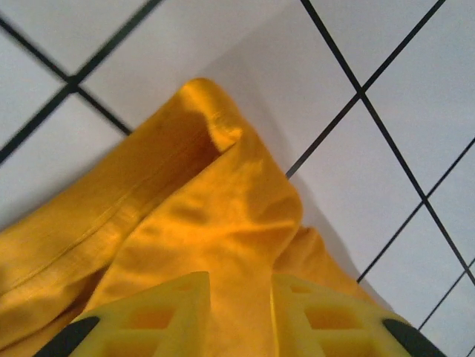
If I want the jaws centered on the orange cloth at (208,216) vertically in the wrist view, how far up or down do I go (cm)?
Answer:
The gripper-frame vertical offset from the gripper line to the orange cloth at (208,216) comes out to 0.5 centimetres up.
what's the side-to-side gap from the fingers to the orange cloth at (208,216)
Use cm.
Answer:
The side offset from the fingertips to the orange cloth at (208,216) works out to 1.3 centimetres to the left.
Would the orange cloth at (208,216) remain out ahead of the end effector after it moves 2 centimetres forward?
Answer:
Yes
